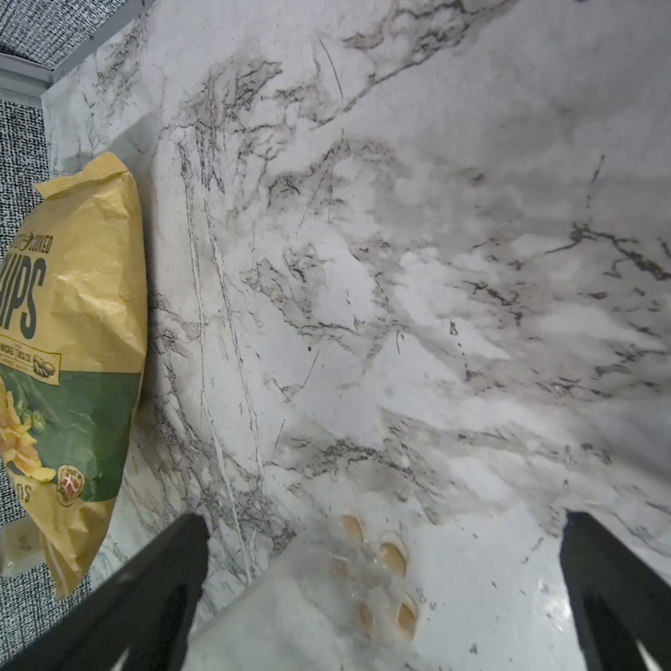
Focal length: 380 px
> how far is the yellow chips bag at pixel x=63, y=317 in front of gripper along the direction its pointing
167 mm
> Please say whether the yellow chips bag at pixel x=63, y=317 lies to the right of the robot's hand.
no
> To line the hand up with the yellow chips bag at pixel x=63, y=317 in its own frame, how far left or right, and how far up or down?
left by 225 mm, down by 22 mm
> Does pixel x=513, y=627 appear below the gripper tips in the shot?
yes
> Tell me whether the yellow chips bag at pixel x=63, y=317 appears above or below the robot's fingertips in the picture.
above
